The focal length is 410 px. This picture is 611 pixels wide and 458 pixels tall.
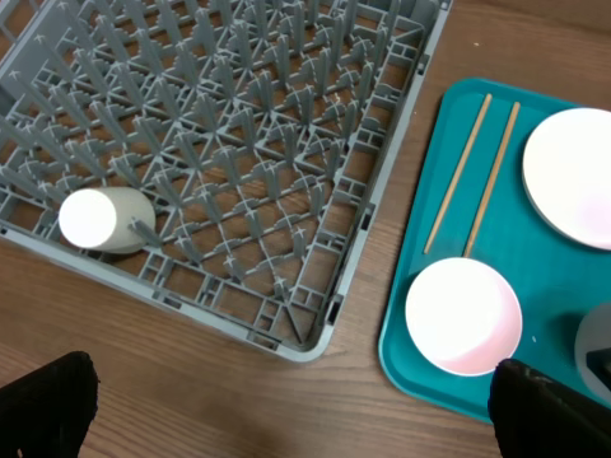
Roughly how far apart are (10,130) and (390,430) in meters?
0.554

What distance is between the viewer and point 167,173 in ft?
1.636

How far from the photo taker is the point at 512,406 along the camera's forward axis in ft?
0.289

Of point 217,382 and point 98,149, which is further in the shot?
point 98,149

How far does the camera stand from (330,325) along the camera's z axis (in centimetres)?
36.9

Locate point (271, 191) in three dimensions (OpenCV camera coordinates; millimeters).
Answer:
(-40, -44, 488)

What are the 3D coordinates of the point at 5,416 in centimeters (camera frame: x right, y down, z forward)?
(-4.9, 3.1, 6.5)

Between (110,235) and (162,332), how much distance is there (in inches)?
5.35

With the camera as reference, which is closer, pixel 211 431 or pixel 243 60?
pixel 211 431

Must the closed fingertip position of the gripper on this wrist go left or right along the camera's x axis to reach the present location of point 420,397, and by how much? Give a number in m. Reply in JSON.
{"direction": "right", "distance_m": 0.124}

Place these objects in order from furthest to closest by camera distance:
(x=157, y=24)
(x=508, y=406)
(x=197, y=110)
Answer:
(x=157, y=24)
(x=197, y=110)
(x=508, y=406)

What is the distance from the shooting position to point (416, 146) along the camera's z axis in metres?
0.539

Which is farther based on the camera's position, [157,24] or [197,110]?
[157,24]

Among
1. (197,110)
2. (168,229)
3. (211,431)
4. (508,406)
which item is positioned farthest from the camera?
(197,110)

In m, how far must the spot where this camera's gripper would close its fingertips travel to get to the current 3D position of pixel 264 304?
0.370

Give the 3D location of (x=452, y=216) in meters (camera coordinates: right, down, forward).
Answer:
(0.179, -0.015, 0.508)

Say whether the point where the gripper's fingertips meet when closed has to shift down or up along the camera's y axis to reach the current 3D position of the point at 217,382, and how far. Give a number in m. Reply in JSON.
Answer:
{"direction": "down", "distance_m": 0.134}

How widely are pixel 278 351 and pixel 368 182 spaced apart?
0.748ft

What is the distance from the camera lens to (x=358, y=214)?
45.3cm

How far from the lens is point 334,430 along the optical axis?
17.29 inches

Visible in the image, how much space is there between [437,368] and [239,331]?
231 millimetres

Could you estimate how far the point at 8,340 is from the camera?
0.455m

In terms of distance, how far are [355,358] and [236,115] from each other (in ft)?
1.072

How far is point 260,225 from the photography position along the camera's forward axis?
18.82 inches

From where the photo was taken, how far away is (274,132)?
520 mm

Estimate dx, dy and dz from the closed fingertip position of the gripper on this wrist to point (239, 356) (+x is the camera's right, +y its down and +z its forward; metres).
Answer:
(-0.070, 0.108, 0.363)

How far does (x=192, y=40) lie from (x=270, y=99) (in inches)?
5.53
